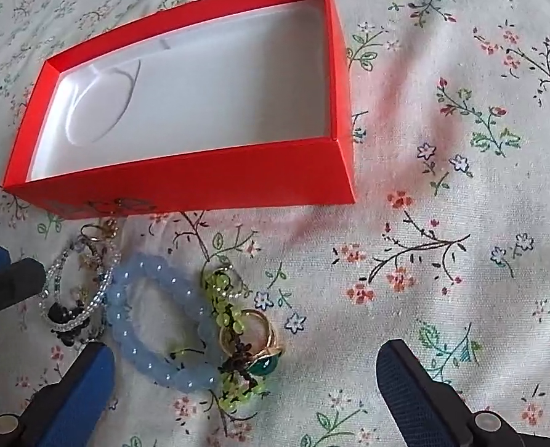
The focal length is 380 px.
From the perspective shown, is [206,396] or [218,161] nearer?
[218,161]

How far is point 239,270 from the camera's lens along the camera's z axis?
0.17 metres

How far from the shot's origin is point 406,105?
179 millimetres

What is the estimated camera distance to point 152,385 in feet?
0.55

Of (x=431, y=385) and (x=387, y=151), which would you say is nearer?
(x=431, y=385)

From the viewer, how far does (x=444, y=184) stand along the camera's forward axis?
0.16 metres

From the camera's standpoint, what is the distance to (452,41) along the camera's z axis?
18.1 centimetres

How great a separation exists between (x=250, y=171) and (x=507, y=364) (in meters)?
0.13

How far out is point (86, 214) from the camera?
8.17 inches

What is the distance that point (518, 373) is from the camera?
12.9 cm

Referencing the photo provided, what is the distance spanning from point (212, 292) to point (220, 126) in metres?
0.07

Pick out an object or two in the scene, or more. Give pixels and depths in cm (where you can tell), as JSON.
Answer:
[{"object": "clear bead bracelet", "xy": [61, 272]}, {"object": "pale blue bead bracelet", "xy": [183, 376]}, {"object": "gold ring", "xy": [267, 349]}, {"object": "open red box", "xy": [183, 179], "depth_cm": 15.3}]

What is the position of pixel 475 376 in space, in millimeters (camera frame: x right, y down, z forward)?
(85, 62, 134)

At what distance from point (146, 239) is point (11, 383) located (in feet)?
0.48

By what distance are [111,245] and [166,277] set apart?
0.166 feet

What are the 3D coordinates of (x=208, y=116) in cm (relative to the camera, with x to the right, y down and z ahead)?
(-2.9, -4.8, 16.3)

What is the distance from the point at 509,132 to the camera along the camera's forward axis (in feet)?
0.52

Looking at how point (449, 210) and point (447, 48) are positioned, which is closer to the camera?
point (449, 210)
